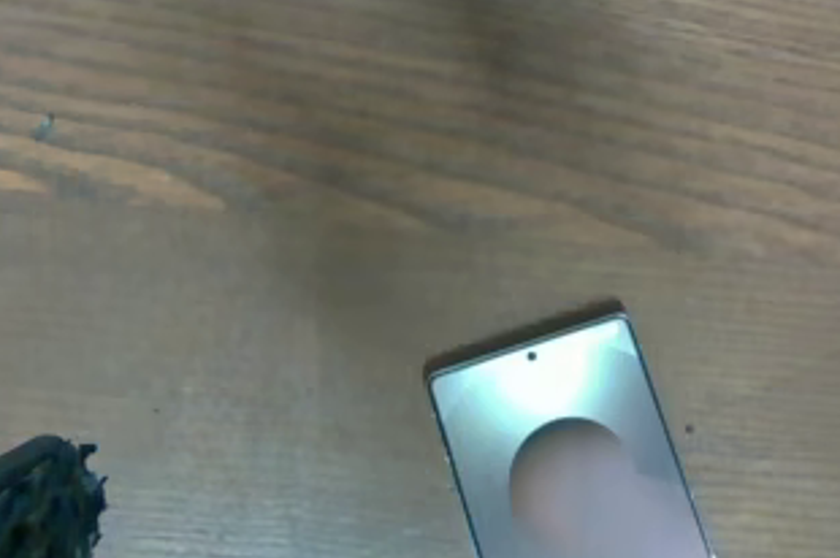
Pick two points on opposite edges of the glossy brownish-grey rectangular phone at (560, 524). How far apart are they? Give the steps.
Real size ~ 7.3 cm
Edges: (478, 551), (684, 485)
Size in pixels = sqrt((684 - 478)**2 + (551 - 485)**2) = 216 px
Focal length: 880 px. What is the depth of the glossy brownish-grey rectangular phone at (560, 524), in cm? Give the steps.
Distance from the camera = focal length * real size / size in pixels = 880 * 7.3 / 216 = 29.7 cm
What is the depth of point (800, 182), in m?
0.36
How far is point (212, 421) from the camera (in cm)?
29.3
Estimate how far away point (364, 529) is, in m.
0.29
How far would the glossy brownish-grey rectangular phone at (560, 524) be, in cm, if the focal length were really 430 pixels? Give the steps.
Distance from the camera = focal length * real size / size in pixels = 430 * 7.3 / 216 = 14.5 cm
